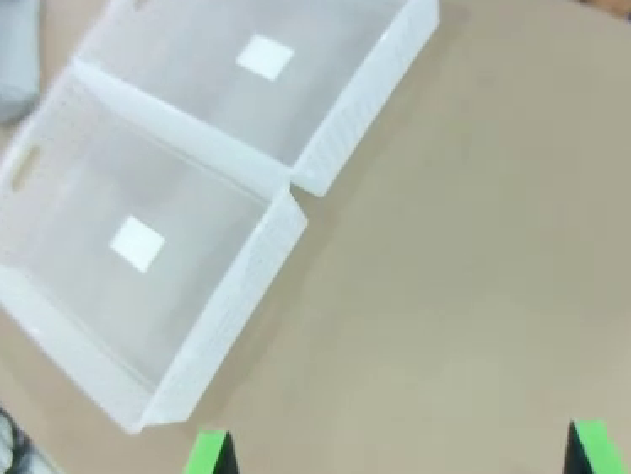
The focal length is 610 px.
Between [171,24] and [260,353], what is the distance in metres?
0.359

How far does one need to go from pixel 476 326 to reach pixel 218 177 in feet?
0.844

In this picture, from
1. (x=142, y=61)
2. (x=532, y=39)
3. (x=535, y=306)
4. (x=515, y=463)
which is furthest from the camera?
(x=142, y=61)

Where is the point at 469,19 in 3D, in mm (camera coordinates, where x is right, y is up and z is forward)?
(131, 193, 504)

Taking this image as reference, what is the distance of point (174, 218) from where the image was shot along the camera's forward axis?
53.9 cm

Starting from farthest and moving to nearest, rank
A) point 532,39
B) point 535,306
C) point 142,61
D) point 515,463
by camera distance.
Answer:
point 142,61 → point 532,39 → point 535,306 → point 515,463

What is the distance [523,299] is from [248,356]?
21.6cm

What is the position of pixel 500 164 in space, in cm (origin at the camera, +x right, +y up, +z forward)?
(14.1, 5.7, 45.4)

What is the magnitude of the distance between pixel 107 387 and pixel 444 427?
0.257 m

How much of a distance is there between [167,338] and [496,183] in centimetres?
29.6

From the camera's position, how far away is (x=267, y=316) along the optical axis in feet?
1.579

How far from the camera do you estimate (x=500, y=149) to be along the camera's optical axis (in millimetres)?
458

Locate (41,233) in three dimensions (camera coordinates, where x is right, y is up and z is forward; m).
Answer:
(-0.283, 0.006, 0.589)

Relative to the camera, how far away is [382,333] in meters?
0.445

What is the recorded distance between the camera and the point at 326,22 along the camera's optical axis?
550 mm

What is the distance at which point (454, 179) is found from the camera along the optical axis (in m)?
0.463

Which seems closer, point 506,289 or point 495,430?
point 495,430

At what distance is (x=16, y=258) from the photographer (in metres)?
0.580

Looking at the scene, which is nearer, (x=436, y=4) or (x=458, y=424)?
(x=458, y=424)

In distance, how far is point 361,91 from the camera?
1.459 ft

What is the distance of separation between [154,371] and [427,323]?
0.233m

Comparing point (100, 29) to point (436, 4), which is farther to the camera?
point (100, 29)

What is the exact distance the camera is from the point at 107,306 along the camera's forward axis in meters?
0.537
